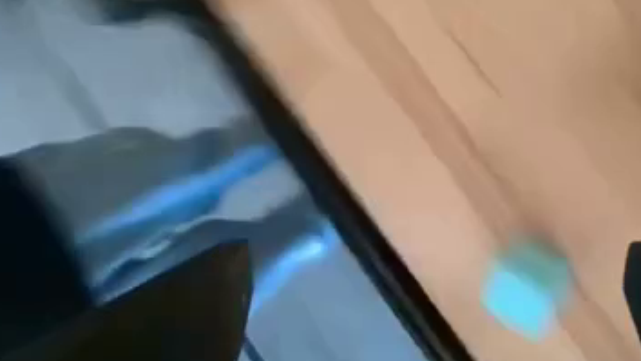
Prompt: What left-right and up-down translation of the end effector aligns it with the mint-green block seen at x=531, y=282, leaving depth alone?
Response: 6.3 cm right and 11.4 cm down should do it.

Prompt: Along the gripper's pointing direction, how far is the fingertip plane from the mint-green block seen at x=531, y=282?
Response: Roughly 17.3 cm ahead of the tips.

